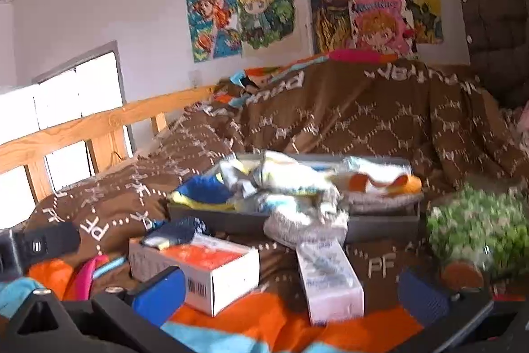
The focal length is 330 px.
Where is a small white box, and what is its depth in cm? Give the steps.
Location: (331, 283)
Endpoints: (303, 285), (356, 275)
Apparent size = √((356 - 303)² + (285 - 275)²) = 54 px
True size ≈ 5.2 cm
Depth = focal length × true size / apparent size = 330 × 5.2 / 54 = 31.8 cm
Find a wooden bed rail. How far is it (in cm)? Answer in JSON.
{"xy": [29, 158], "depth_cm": 48.7}
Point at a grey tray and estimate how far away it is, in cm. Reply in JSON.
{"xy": [396, 226], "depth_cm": 38.1}
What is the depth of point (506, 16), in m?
0.690
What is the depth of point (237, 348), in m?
0.247
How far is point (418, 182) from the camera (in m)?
0.420
